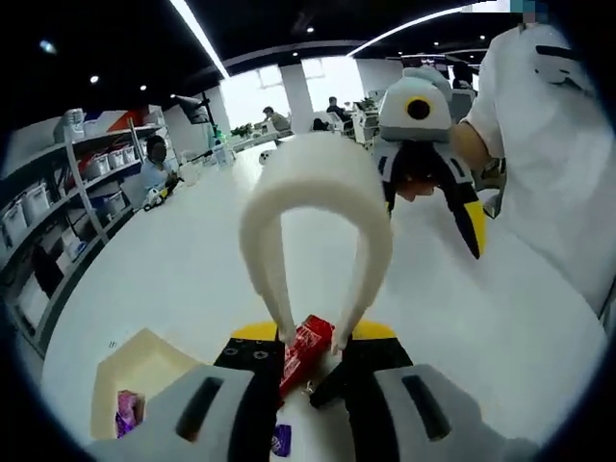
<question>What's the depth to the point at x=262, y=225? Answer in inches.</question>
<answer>1.8 inches.</answer>
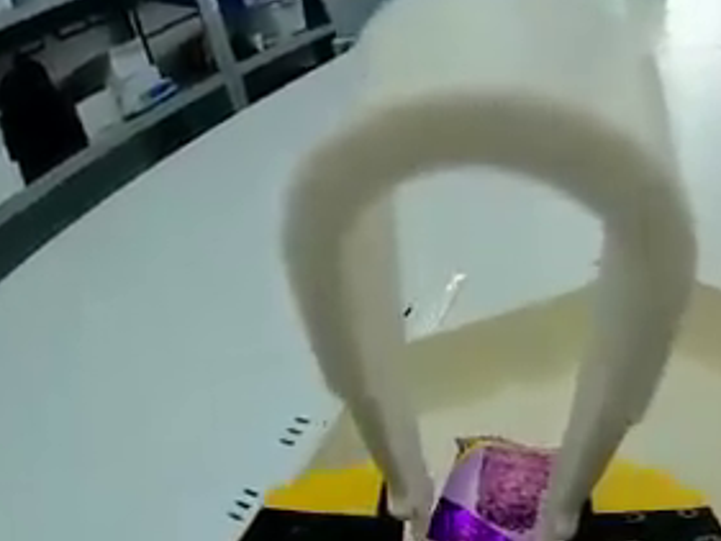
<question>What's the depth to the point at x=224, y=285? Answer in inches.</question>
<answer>14.5 inches.</answer>
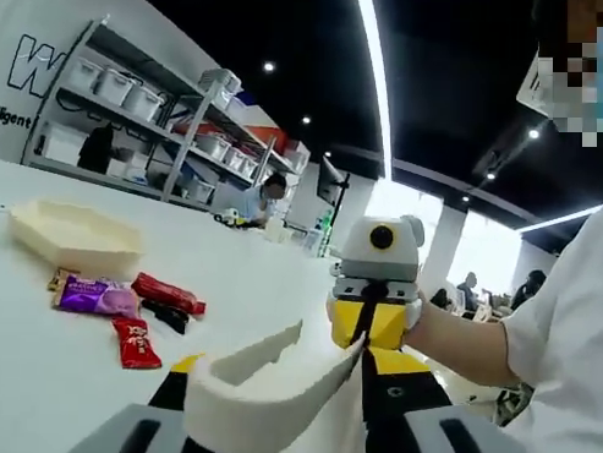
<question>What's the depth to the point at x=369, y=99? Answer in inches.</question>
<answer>128.9 inches.</answer>
